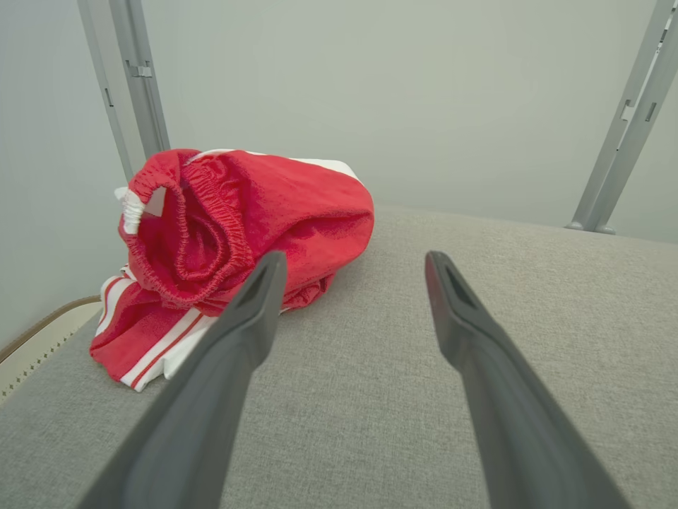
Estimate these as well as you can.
From the spot at pixel <660, 224>, how far is the spot at pixel <177, 107>?
A: 56.7 cm
B: 112.8 cm
C: 224.5 cm
B
In terms of distance from the camera, by what margin does the spot at pixel <597, 169> exceed the spot at pixel <9, 112>?
A: 31.1 cm
B: 19.0 cm
B
Nearer to camera: the spot at pixel <236, 265>, or the spot at pixel <177, 107>?
A: the spot at pixel <177, 107>
B: the spot at pixel <236, 265>
B
please estimate depth for the spot at pixel <668, 374>
A: 12.1 cm
B: 24.6 cm
B
how far is the spot at pixel <9, 112> from the spot at pixel <236, 265> in real life
A: 54.1 cm
B: 27.3 cm
A
